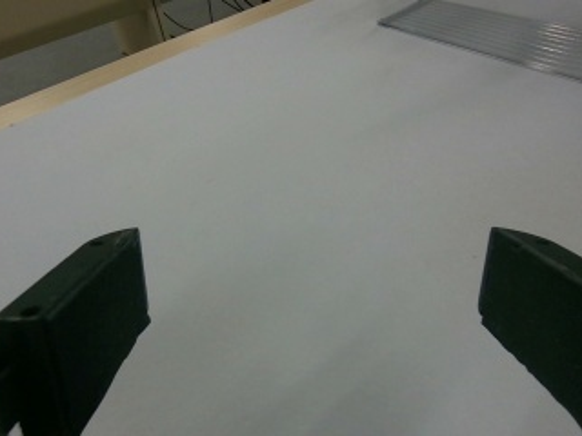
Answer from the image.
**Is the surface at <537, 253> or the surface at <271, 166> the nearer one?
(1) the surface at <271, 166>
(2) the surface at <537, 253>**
2

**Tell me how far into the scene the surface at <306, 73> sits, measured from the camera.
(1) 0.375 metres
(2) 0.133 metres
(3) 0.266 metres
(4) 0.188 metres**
1

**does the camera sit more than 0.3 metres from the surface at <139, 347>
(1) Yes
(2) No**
2

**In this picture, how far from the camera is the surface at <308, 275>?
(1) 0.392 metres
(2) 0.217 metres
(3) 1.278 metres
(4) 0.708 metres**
2

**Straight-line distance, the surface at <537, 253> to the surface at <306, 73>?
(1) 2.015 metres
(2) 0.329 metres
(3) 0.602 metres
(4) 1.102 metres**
2

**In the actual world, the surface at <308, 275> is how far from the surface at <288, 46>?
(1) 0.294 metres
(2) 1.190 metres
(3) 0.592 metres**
1

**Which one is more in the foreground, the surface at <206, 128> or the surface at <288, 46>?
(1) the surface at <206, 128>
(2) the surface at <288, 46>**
1

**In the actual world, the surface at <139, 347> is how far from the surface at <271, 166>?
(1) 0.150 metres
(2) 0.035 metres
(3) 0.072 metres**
1

